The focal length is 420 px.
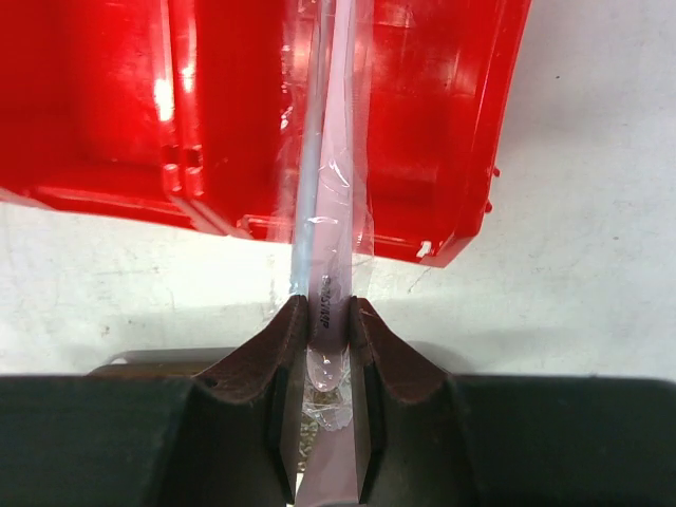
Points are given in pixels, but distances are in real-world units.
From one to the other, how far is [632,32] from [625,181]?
0.07 meters

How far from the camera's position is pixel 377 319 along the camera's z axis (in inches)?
4.59

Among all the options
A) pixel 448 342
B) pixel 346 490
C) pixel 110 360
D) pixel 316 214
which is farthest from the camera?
pixel 110 360

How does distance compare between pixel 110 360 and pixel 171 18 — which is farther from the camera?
pixel 110 360

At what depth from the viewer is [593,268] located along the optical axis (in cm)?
23.8

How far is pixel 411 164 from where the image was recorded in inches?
8.93

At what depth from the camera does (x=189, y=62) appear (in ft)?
0.49

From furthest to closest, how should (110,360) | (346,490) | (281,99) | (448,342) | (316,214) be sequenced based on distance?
(110,360)
(448,342)
(281,99)
(346,490)
(316,214)

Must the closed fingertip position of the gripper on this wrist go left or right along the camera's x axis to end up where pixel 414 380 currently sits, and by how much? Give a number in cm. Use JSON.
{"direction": "right", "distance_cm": 1.7}

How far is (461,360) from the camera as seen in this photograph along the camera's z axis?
0.28 m

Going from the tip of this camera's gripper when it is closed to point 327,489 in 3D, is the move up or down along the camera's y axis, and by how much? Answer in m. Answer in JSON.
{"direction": "down", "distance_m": 0.096}

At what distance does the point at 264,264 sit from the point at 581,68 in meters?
0.21

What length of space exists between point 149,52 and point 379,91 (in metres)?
0.13

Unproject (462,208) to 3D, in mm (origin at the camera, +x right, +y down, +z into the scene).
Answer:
(49, -17, 160)

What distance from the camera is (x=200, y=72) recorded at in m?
0.15

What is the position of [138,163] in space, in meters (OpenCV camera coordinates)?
(-0.119, -0.054, 0.251)

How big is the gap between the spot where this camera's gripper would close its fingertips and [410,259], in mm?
74

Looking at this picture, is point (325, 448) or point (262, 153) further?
point (325, 448)

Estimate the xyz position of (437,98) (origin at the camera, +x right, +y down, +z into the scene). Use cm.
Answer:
(5.2, -7.8, 21.1)

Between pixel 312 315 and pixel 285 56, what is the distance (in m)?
0.14

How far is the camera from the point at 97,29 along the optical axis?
8.74 inches

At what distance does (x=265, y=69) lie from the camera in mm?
198

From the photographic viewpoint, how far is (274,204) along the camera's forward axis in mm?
212

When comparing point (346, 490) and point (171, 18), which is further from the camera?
point (346, 490)

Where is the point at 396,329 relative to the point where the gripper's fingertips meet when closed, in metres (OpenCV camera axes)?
(0.043, 0.033, 0.129)

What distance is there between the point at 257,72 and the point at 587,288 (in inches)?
8.63

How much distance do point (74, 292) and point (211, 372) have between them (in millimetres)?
291
